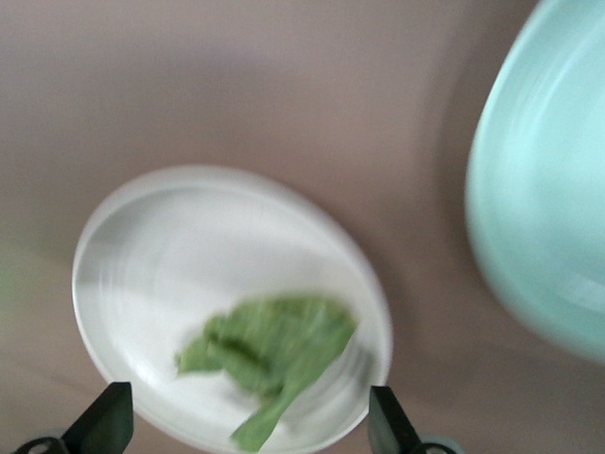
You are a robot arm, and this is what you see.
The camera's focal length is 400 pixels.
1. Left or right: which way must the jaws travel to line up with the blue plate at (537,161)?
Going by the photo, right.
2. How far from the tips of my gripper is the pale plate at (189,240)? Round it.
4 in.
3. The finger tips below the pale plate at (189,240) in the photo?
Yes.
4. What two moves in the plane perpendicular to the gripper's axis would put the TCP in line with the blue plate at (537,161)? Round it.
It's 5 in to the right and 4 in up in the gripper's frame.
